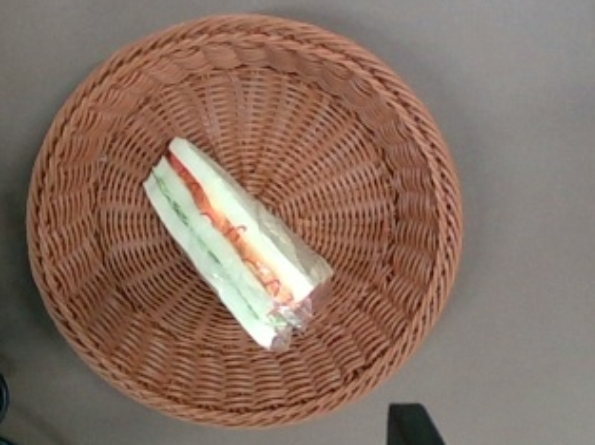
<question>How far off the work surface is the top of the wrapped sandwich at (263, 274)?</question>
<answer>127 mm</answer>
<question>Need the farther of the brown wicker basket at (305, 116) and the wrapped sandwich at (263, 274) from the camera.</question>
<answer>the brown wicker basket</answer>
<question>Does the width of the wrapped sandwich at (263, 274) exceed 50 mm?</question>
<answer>yes</answer>
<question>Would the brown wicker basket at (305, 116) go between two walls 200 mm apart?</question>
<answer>no</answer>
